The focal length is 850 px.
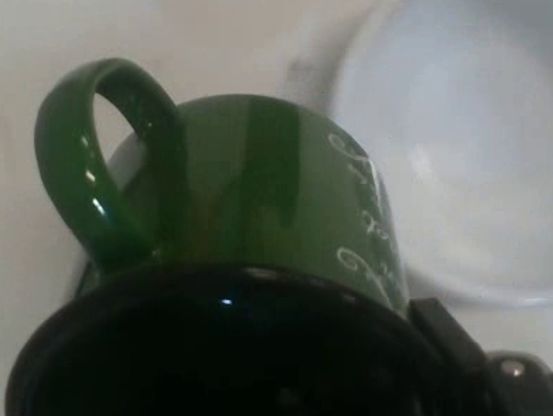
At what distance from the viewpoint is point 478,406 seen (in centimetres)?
14.3

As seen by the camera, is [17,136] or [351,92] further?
[17,136]

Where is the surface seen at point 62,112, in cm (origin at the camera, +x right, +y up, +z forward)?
(-3.6, 1.6, 14.4)

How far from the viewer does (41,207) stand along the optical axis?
17.10 inches

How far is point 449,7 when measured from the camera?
0.362 metres

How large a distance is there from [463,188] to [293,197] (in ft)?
0.821

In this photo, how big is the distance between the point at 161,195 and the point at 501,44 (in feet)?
0.861

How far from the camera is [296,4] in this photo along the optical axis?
410 mm

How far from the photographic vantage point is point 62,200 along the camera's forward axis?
138mm

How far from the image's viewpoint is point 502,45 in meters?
0.383

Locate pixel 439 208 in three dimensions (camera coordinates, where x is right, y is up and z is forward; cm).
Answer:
(7.6, 0.0, 40.1)

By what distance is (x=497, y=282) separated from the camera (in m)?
0.376

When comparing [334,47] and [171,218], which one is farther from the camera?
[334,47]

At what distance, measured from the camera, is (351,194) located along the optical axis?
6.93 inches

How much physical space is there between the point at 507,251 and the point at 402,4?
0.403 feet

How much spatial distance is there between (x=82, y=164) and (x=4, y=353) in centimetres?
33.4

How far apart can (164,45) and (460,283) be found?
181 mm

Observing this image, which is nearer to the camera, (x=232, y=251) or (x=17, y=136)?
(x=232, y=251)

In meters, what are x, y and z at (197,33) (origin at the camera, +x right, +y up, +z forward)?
(-0.039, 0.085, 0.417)

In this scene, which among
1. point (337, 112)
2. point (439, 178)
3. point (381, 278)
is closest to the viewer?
point (381, 278)

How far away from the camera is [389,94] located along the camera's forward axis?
0.392 m

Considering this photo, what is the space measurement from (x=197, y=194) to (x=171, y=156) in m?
0.018

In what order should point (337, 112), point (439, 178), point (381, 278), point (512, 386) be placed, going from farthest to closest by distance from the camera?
point (439, 178)
point (337, 112)
point (381, 278)
point (512, 386)
